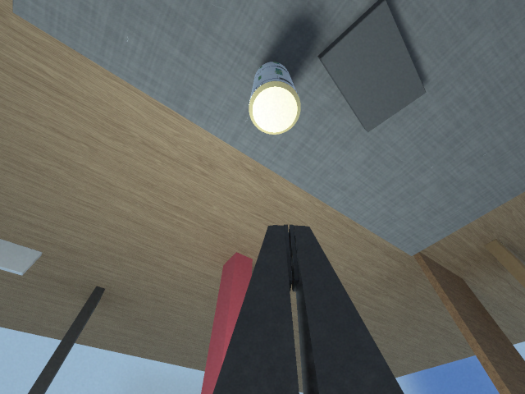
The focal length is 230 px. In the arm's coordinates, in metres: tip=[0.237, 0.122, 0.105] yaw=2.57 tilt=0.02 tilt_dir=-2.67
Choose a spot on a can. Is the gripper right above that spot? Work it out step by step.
Can: pixel (274, 99)
Going straight down, the gripper lands at: (275, 113)
Offset right in the picture: about -0.002 m
Offset up in the picture: about 0.013 m
Picture right, in the arm's axes = (cos(yaw), sin(yaw)) = (cos(2.57), sin(2.57)) = (-0.841, 0.541)
Picture up, in the arm's axes = (-sin(yaw), cos(yaw)) = (-0.541, -0.841)
Move = offset right * picture right + offset up * picture up = -0.002 * (-0.841, 0.541) + 0.013 * (-0.541, -0.841) = (-0.005, -0.012) m
Goal = tip + move = (0.237, 0.122) + (-0.005, -0.012) = (0.232, 0.110) m
Distance to move = sqrt((-0.005)^2 + (-0.012)^2) = 0.013 m
Lined up (within 0.02 m)? 0.013 < 0.02, so yes
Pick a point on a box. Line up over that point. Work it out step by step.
Box: pixel (373, 67)
Going straight down, the gripper lands at: (275, 113)
Offset right in the picture: about 0.132 m
Offset up in the picture: about 0.026 m
Picture right, in the arm's axes = (cos(yaw), sin(yaw)) = (cos(2.57), sin(2.57)) = (-0.841, 0.541)
Picture up, in the arm's axes = (-sin(yaw), cos(yaw)) = (-0.541, -0.841)
Move = offset right * picture right + offset up * picture up = 0.132 * (-0.841, 0.541) + 0.026 * (-0.541, -0.841) = (-0.125, 0.050) m
Goal = tip + move = (0.237, 0.122) + (-0.125, 0.050) = (0.112, 0.172) m
Distance to move = sqrt((-0.125)^2 + 0.050^2) = 0.135 m
Lined up to begin with (within 0.02 m)? 0.135 >= 0.02, so no
